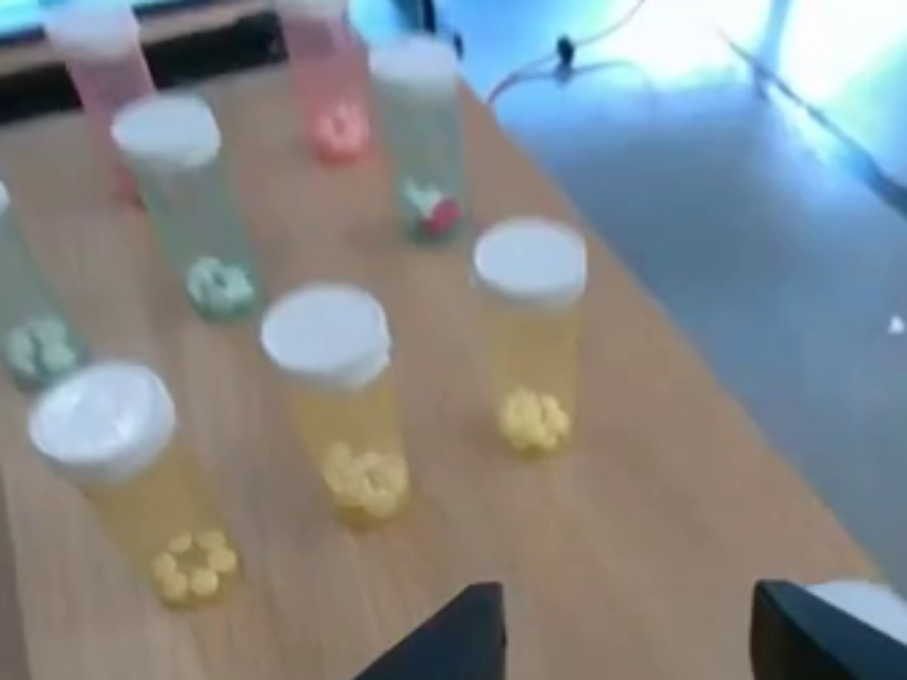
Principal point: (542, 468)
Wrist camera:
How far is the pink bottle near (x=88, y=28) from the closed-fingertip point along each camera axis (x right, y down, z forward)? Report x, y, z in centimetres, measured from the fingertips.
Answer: (-15.5, -15.3, 16.1)
